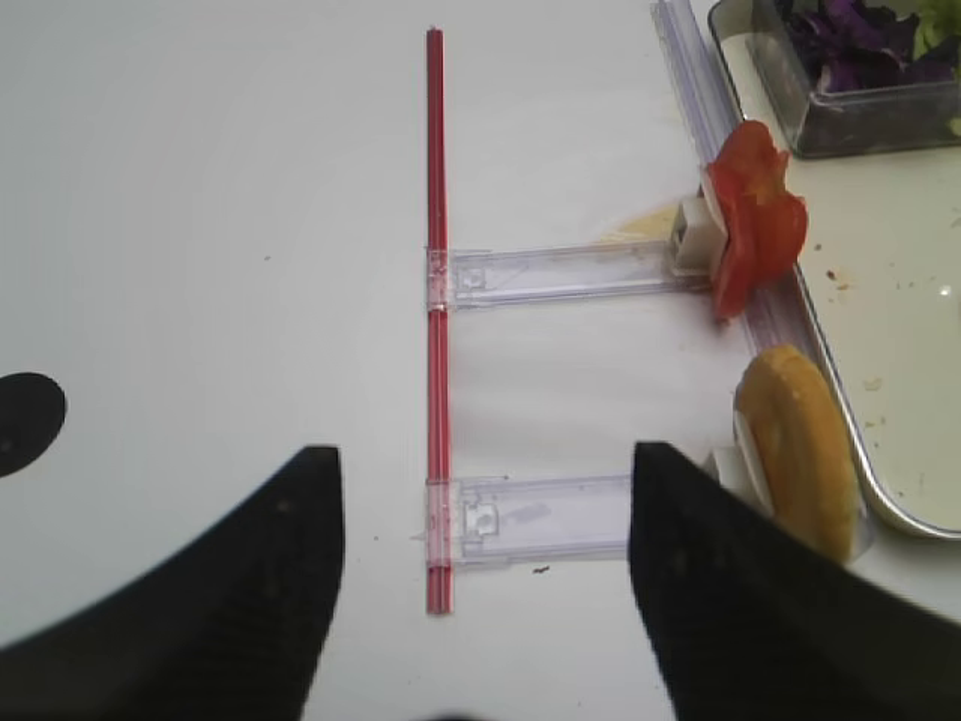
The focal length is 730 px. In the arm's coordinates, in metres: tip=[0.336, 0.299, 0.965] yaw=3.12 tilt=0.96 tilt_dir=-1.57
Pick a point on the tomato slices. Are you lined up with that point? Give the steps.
Tomato slices: at (759, 218)
Spot straight below the gripper: (495, 684)
Offset right in the picture ≈ 0.131 m
Offset up in the picture ≈ 0.195 m
Picture right, in the arm's axes = (cos(yaw), sin(yaw)) = (cos(3.12), sin(3.12)) = (-1.000, 0.022)
Picture up, in the arm's axes = (-sin(yaw), cos(yaw)) = (-0.022, -1.000)
Move = offset right · picture right + offset up · picture up = 0.131 · (-1.000, 0.022) + 0.195 · (-0.022, -1.000) = (-0.135, -0.192) m
Target = tip + move = (0.336, 0.299) + (-0.135, -0.192) = (0.201, 0.107) m
Length of the move = √((-0.135)² + (-0.192)²) = 0.235 m
Lined up (within 0.02 m)? 0.235 ≥ 0.02, so no
